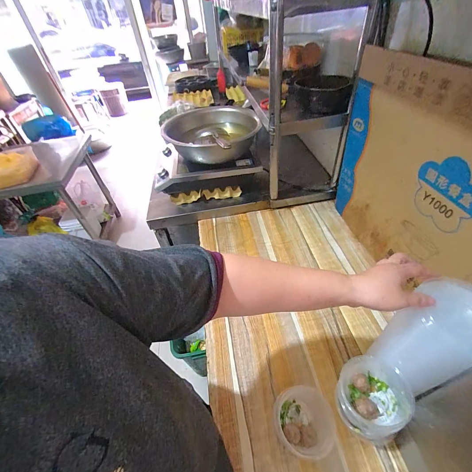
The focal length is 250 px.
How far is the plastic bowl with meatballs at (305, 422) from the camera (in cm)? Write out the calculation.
Edges: (305, 385), (305, 459)
Actual size ≈ 15.2 cm
Apparent size = 459 − 385 = 74 px
Distance = focal length × actual size ÷ apparent size = 250 × 15.2 ÷ 74 = 51.4 cm
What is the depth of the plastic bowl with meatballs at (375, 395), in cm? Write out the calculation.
Edges: (342, 367), (403, 428)
Actual size ≈ 16.1 cm
Apparent size = √((403 − 342)² + (428 − 367)²) = 86 px
Distance = focal length × actual size ÷ apparent size = 250 × 16.1 ÷ 86 = 46.8 cm
